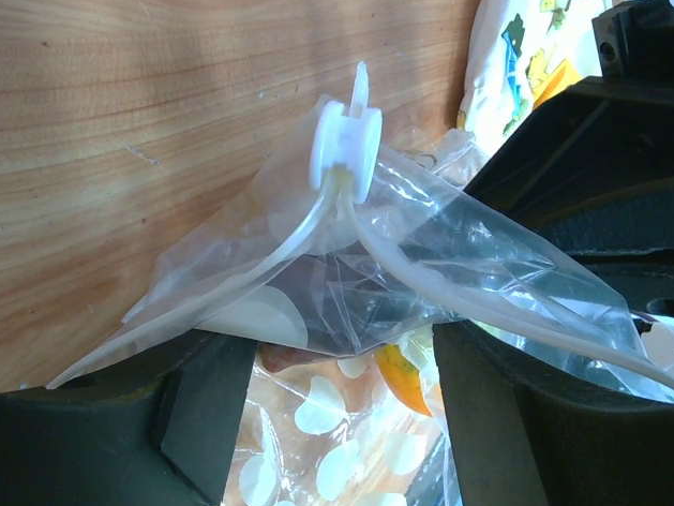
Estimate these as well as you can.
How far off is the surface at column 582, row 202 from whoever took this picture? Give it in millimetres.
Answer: 102 mm
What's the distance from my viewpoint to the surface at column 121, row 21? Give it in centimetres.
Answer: 10.2 cm
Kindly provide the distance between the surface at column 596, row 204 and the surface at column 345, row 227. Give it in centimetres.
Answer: 6.0 cm
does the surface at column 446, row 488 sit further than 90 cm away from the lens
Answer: no
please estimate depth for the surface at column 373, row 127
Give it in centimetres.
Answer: 9.3 cm
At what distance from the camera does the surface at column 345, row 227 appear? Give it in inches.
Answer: 4.1 in
